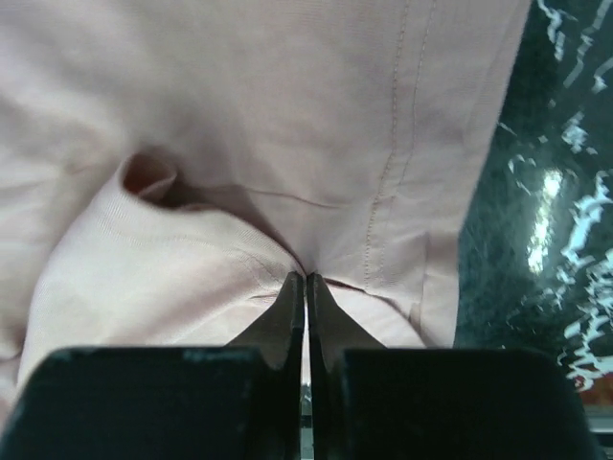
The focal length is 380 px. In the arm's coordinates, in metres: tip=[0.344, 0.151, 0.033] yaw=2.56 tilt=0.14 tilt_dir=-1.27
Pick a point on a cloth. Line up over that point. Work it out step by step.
Cloth: at (327, 125)
Going straight down, the gripper lands at: (308, 264)
Offset right in the image ≈ 0.006 m
Offset up in the image ≈ 0.059 m
Image right, in the arm's axes = (cos(yaw), sin(yaw)) = (cos(2.56), sin(2.56)) = (-0.836, 0.549)
Image up, in the arm's axes = (-sin(yaw), cos(yaw)) = (-0.549, -0.836)
Move = offset right × image right + offset up × image up = 0.006 × (-0.836, 0.549) + 0.059 × (-0.549, -0.836) = (-0.037, -0.046) m
New position = tip + move = (0.344, 0.151) + (-0.037, -0.046) = (0.307, 0.105) m
Distance to move = √((-0.037)² + (-0.046)²) = 0.059 m
Lined up before moving (within 0.02 m)? 0.059 ≥ 0.02, so no
